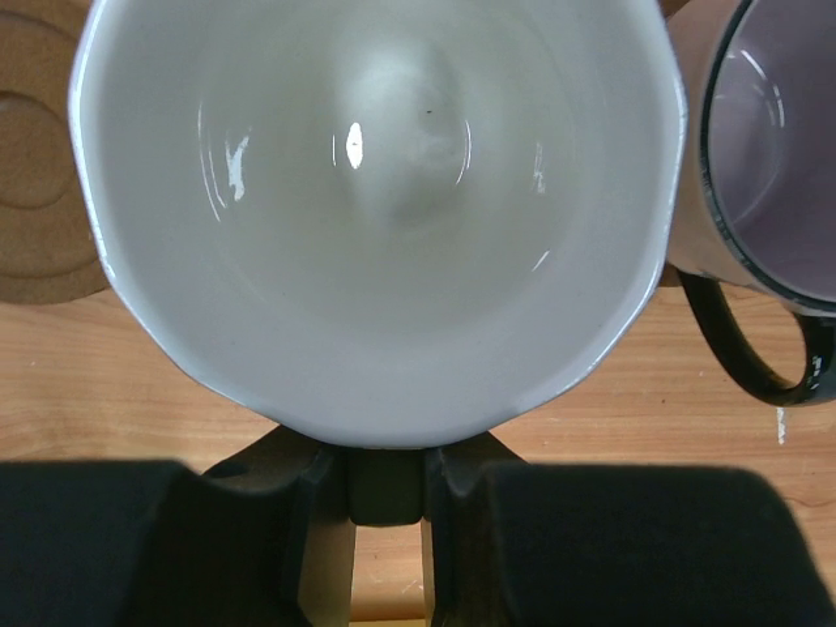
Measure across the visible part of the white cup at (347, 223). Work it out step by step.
Real span ~ 9.2 cm
Opposite edges: (93, 223), (669, 223)
Apparent span = 669 - 93 = 576 px
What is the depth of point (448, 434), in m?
0.087
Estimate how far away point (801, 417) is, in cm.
23.4
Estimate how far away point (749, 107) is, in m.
0.189
